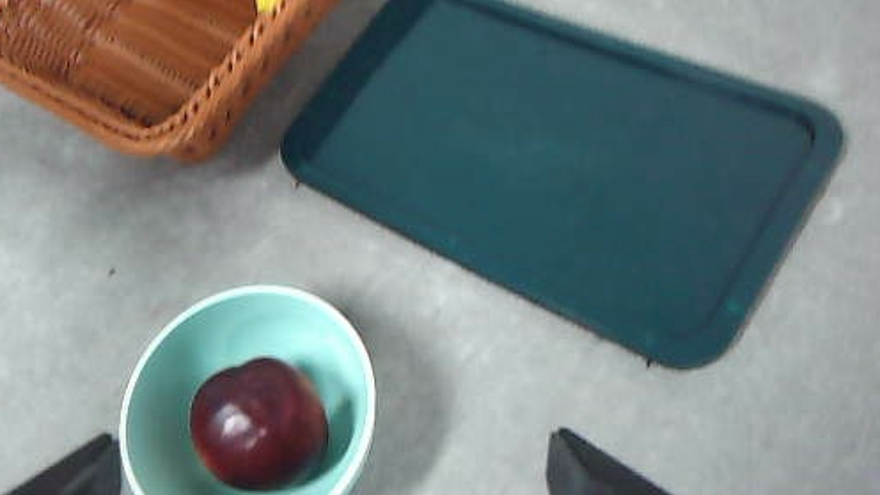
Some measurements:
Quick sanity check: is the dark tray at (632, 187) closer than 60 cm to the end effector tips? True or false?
true
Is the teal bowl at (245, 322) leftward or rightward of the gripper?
I'd say left.
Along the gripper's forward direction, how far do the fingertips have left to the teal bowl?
Close to 25.7 cm.
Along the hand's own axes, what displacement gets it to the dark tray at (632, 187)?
Move 15.4 cm right, 4.0 cm down and 29.7 cm forward.
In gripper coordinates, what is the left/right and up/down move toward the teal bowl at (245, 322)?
Move 4.4 cm left and 9.9 cm down.
